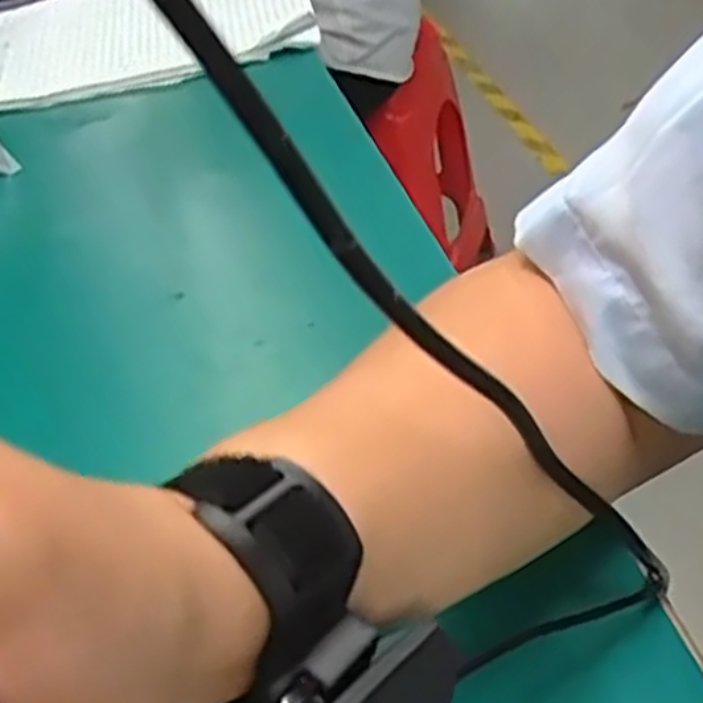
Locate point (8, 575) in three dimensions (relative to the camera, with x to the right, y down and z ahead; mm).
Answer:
(-50, 33, 139)

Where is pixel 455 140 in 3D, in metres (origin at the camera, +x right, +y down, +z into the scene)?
(0.168, -0.329, 1.593)

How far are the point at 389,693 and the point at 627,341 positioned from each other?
15.4 cm

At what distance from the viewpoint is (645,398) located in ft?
1.061

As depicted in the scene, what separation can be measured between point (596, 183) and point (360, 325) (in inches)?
8.84

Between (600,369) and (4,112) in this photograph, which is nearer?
(600,369)

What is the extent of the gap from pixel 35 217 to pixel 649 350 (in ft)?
1.539

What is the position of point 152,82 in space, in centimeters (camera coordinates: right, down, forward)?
(-15.0, -19.9, 77.0)

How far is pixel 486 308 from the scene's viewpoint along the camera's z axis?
336 millimetres

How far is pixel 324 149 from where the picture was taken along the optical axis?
134.1 cm

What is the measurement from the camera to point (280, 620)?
0.200 meters

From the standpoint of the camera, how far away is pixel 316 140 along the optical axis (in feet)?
4.318

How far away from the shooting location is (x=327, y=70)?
4.101ft

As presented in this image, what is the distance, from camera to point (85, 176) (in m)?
0.691

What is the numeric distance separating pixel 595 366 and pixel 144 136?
1.627ft

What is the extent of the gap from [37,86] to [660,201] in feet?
2.156

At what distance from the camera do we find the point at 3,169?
693mm

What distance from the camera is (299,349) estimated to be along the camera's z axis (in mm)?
507

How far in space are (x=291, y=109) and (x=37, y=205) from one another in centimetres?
63.0
